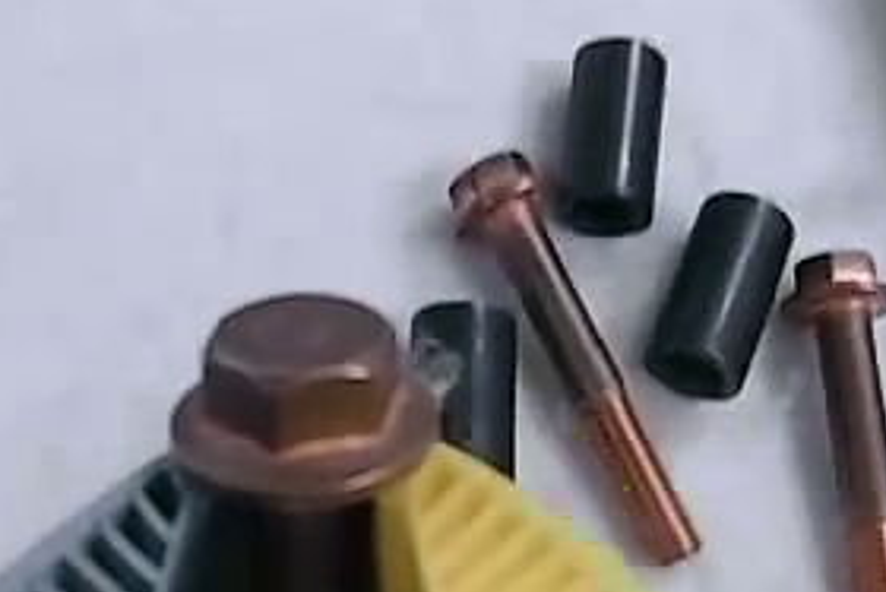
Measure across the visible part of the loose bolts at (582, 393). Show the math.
Real span ≈ 7.2 cm
Endpoints: (479, 164), (659, 565)
Span in pixels = √((659 − 479)² + (565 − 164)²) = 440 px
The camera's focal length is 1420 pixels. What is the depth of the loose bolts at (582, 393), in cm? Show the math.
Distance = focal length × real span / span in pixels = 1420 × 7.2 / 440 = 23.2 cm
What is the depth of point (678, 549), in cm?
22.7
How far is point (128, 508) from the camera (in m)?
0.113
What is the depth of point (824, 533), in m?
0.236
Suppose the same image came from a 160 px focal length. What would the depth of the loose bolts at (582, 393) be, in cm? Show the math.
Distance = focal length × real span / span in pixels = 160 × 7.2 / 440 = 2.6 cm
